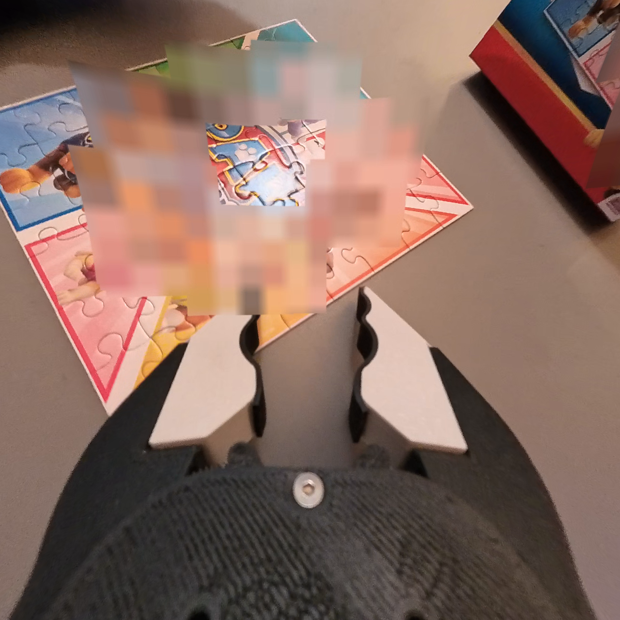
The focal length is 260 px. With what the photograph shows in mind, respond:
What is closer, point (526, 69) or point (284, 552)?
point (284, 552)

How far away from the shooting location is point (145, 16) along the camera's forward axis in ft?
0.703

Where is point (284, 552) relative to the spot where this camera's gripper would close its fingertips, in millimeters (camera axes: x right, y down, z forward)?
(-4, 54, -110)

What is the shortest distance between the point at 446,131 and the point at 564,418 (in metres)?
0.224

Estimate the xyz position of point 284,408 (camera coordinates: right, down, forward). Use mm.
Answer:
(-13, 53, 140)

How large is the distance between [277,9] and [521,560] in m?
0.374

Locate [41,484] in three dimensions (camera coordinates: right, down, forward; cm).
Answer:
(-12.3, 8.0, 11.9)

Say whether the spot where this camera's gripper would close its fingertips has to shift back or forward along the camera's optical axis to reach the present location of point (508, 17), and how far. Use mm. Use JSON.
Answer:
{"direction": "forward", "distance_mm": 46}

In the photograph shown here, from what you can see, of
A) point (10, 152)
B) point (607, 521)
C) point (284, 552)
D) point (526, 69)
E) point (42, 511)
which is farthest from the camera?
point (526, 69)

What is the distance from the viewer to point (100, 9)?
211 millimetres

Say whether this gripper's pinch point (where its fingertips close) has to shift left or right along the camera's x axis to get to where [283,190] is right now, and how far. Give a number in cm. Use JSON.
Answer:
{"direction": "left", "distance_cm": 1.9}

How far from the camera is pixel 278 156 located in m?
0.188

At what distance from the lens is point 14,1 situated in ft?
0.666

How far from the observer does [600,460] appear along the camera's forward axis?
0.150 metres

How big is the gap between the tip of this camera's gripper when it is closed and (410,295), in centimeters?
6.7

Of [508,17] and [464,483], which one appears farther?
[508,17]

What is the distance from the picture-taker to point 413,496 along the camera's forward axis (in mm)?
49

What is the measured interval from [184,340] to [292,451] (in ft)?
0.273

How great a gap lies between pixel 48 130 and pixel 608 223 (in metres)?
0.413

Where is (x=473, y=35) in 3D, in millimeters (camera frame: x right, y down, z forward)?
(161, -271, 257)

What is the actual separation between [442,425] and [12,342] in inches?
7.88

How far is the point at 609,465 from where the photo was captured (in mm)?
149

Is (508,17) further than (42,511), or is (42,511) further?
(508,17)

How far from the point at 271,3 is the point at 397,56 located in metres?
0.126

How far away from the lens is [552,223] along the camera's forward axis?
0.650 ft

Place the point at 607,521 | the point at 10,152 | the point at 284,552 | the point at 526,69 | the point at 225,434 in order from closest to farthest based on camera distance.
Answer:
the point at 284,552 < the point at 225,434 < the point at 607,521 < the point at 10,152 < the point at 526,69

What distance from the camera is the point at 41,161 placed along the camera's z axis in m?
0.166
